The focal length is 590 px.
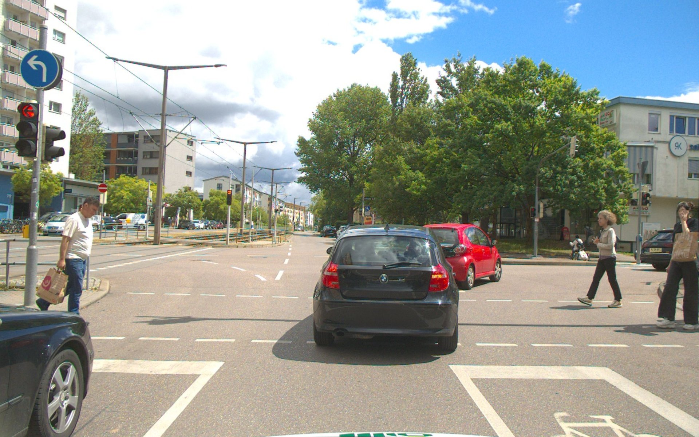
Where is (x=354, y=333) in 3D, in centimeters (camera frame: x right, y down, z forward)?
(-1, 121, 631)

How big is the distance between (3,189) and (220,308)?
203 ft

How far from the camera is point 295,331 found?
7.95m

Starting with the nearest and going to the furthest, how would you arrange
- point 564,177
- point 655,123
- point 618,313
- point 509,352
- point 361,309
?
1. point 361,309
2. point 509,352
3. point 618,313
4. point 564,177
5. point 655,123

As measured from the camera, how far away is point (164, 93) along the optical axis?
32.9 meters

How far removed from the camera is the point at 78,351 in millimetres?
4105

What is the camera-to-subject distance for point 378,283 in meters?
6.33

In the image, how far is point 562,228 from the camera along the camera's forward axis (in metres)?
46.3

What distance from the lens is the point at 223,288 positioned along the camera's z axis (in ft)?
40.9

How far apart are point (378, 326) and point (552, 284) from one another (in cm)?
970

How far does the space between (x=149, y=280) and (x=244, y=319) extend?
5930 millimetres

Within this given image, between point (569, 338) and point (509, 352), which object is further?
point (569, 338)

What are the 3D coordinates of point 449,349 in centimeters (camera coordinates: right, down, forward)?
(109, 149, 682)

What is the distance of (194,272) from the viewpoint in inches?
638

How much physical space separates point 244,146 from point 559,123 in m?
36.0

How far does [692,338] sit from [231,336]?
6.05 meters

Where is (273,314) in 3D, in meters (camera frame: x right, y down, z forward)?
(-1.28, 1.49, 9.21)

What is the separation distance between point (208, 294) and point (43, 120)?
68153 mm

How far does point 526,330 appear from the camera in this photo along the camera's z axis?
8.22 meters

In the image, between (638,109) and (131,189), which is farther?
(131,189)

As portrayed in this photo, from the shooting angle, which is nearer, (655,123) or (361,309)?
(361,309)

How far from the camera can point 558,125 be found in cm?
3844

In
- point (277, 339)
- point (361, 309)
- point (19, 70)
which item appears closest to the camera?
point (361, 309)
